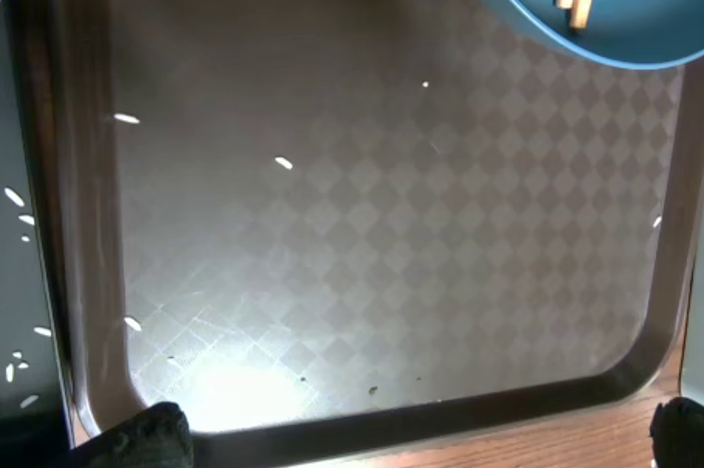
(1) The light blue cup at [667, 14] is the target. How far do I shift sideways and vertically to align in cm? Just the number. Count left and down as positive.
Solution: [-11.6, -6.8]
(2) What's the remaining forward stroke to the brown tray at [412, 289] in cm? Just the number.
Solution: 13.0
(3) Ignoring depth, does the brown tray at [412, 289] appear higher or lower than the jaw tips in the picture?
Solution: higher
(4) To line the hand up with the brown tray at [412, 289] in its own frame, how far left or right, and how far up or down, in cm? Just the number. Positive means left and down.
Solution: [0.2, 4.7]
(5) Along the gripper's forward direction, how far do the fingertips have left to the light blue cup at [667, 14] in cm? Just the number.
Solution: 18.5
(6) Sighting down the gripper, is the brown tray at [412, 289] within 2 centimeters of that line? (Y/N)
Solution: N
